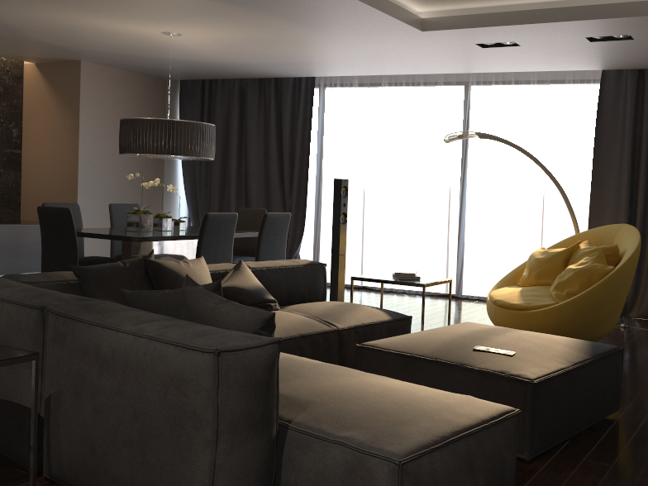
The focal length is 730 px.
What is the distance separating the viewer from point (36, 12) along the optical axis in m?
6.19

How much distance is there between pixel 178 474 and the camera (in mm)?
2353

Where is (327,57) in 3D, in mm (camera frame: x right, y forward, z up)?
(42, 7249, 1843)

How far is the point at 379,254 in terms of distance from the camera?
871 centimetres

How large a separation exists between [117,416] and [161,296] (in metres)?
0.62

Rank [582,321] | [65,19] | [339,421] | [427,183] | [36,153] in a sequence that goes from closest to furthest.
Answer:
1. [339,421]
2. [582,321]
3. [65,19]
4. [427,183]
5. [36,153]

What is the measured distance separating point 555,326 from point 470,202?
322 cm

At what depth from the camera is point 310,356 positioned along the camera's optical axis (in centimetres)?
402

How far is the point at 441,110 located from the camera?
8.23 m

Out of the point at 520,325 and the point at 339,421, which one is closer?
the point at 339,421

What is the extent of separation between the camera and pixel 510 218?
795 cm

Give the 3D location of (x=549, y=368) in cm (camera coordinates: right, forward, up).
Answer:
(104, 327, -58)

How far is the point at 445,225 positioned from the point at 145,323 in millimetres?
6002

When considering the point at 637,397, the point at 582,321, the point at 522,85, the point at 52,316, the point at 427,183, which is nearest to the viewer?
the point at 52,316

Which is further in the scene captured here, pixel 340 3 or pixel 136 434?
pixel 340 3

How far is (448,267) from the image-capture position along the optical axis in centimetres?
830

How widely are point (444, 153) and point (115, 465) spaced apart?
249 inches

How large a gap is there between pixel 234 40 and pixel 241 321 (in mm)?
4575

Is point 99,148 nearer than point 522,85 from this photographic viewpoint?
No

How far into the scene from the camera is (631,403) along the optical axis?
4069 mm

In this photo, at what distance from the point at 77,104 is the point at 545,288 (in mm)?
5632

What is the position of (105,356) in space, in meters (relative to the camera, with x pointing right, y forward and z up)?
(-0.74, 2.66, -0.39)

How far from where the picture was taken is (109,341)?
2662 millimetres
